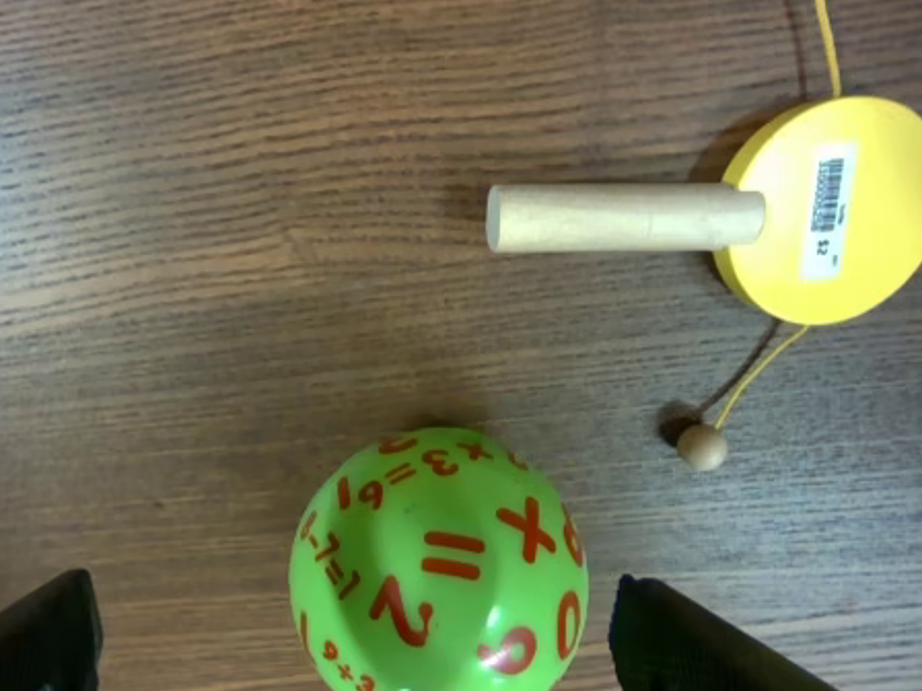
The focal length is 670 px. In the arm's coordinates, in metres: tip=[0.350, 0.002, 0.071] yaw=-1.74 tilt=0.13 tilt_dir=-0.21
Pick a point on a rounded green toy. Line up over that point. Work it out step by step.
Rounded green toy: at (441, 578)
Going straight down, the gripper lands at: (371, 476)
Offset right in the picture ≈ 0.013 m
Offset up in the picture ≈ -0.012 m
Picture right, in the arm's axes = (cos(yaw), sin(yaw)) = (cos(-1.74), sin(-1.74)) = (-0.168, -0.986)
Picture up, in the arm's axes = (-sin(yaw), cos(yaw)) = (0.986, -0.168)
Move = offset right × picture right + offset up × picture up = 0.013 × (-0.168, -0.986) + (-0.012) × (0.986, -0.168) = (-0.014, -0.011) m
Goal = tip + move = (0.350, 0.002) + (-0.014, -0.011) = (0.336, -0.009) m
Distance to move = √((-0.014)² + (-0.011)²) = 0.018 m
Lined up before moving (within 0.02 m)? 0.018 < 0.02, so yes
